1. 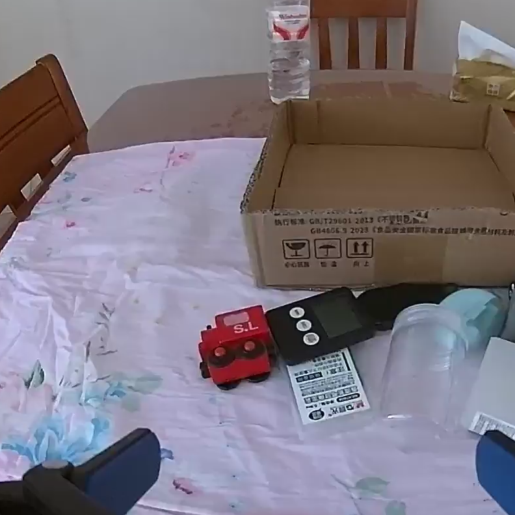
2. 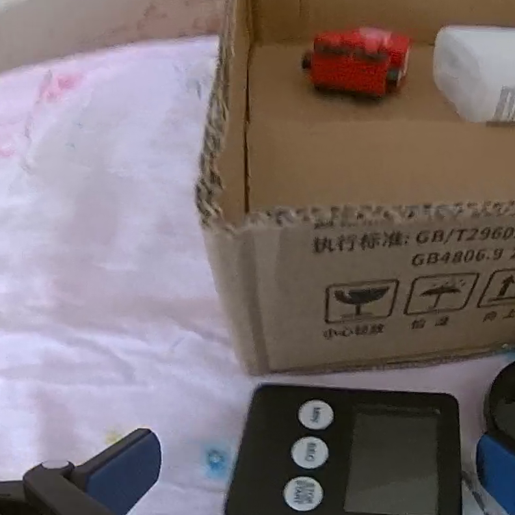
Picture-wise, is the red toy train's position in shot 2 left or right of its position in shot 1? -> right
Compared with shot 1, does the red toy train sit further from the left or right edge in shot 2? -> left
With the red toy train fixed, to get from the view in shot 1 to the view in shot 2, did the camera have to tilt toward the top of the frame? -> no
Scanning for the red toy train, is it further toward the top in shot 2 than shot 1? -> yes
